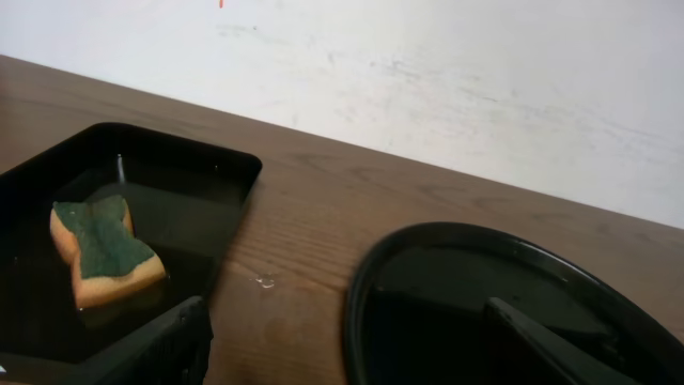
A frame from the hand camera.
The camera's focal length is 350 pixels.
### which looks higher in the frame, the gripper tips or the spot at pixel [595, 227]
The spot at pixel [595, 227].

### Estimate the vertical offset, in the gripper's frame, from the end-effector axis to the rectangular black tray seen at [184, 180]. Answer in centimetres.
Down 8.8cm.

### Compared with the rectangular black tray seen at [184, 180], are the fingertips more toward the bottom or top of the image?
Bottom.

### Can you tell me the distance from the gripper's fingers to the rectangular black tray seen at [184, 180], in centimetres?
35.5cm.

